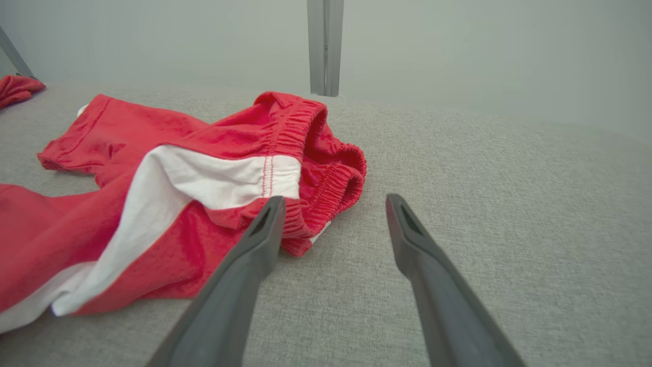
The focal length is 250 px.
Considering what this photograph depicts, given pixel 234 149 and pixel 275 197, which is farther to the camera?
pixel 234 149

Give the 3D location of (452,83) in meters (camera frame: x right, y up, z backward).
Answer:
(0.295, 0.229, -0.580)

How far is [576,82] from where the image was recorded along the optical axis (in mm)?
523

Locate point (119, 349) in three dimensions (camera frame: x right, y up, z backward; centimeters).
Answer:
(-10.7, -8.7, -12.4)

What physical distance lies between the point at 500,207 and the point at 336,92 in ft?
1.731

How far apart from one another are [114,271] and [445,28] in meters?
0.639

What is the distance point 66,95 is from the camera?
13.52 inches

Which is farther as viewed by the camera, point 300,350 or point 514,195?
point 514,195

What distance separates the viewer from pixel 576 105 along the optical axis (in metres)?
0.552

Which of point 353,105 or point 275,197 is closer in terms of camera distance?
point 275,197

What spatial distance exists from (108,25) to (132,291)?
0.851 metres

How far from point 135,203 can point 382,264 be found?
14.0cm

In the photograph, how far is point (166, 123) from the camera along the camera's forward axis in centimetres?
23.7

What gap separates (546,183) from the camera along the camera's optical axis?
222 mm

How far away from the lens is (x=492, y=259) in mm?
164

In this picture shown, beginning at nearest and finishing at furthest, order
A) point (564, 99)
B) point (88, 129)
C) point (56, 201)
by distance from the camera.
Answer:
1. point (56, 201)
2. point (88, 129)
3. point (564, 99)

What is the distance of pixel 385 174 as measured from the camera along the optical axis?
220 mm

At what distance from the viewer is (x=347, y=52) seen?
581 mm

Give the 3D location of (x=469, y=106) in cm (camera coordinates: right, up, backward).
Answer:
(34.9, 18.4, -60.4)

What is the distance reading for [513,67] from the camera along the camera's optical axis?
531 mm

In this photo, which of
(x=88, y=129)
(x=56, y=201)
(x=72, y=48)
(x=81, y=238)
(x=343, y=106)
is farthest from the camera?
(x=72, y=48)

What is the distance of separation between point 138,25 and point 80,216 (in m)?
0.749

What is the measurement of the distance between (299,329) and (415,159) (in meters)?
0.177
